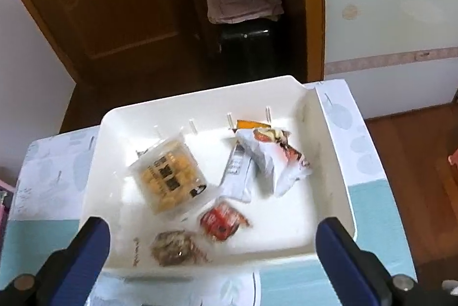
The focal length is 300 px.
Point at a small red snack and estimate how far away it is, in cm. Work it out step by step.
Pixel: (222, 220)
Edge pixels: (203, 232), (238, 211)
Apparent size = √((238 - 203)² + (232 - 211)²) = 41 px
Actual size ≈ 5.2 cm
Distance = focal length × actual size / apparent size = 300 × 5.2 / 41 = 38.0 cm
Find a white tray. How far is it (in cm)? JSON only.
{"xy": [334, 174], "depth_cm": 32.4}
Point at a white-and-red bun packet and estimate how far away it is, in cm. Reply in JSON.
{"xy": [275, 161], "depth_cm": 35.7}
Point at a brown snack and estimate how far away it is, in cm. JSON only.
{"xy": [175, 248], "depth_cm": 35.5}
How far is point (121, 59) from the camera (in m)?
1.626
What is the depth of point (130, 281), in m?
0.336
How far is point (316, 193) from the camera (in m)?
0.379
